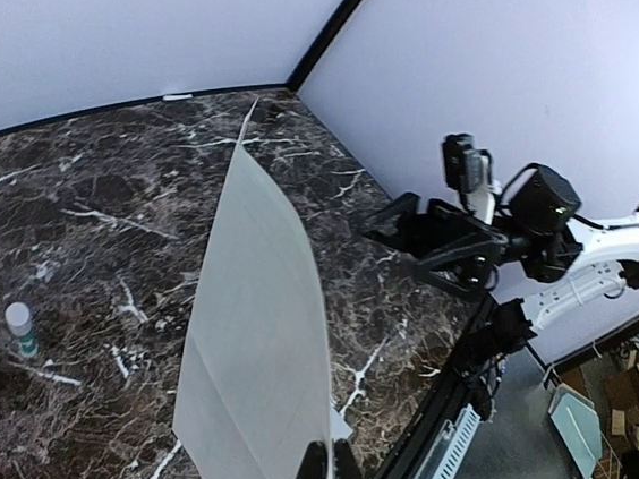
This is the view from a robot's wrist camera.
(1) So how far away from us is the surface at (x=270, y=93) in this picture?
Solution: About 87.8 cm
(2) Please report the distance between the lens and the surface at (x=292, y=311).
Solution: About 11.0 cm
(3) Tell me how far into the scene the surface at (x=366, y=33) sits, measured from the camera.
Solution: About 85.4 cm
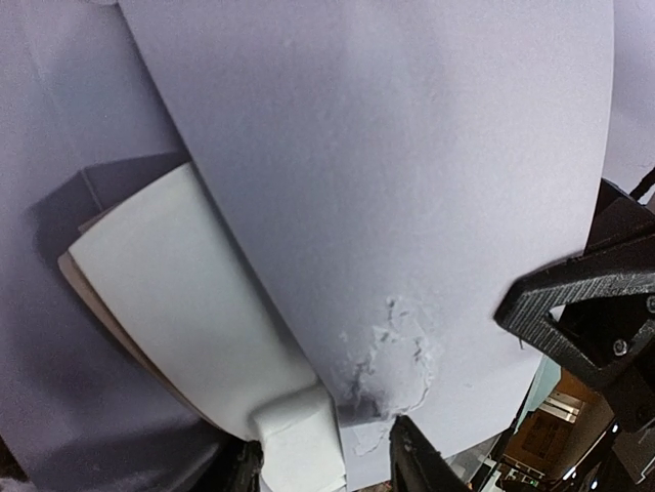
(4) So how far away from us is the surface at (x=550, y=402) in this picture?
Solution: About 424.6 cm
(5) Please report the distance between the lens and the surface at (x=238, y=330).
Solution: About 7.3 cm
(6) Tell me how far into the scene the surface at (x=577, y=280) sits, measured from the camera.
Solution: About 8.0 cm
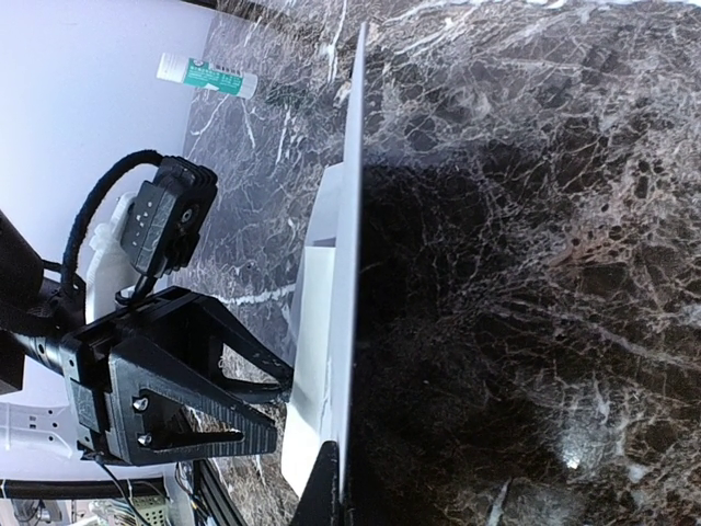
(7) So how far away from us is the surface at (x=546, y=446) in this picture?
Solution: About 8.8 cm
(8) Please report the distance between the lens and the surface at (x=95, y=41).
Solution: About 50.8 cm
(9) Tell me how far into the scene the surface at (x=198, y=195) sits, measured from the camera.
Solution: About 16.2 cm
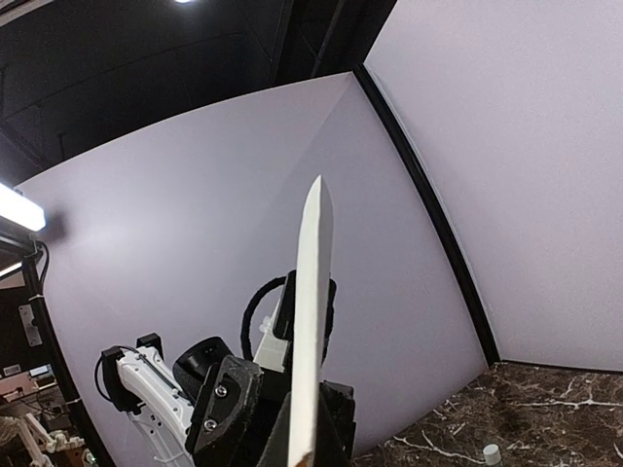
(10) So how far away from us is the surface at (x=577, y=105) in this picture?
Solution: About 38.9 cm
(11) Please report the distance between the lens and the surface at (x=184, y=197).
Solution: About 73.6 cm
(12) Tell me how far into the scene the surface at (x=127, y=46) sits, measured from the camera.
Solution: About 224.8 cm
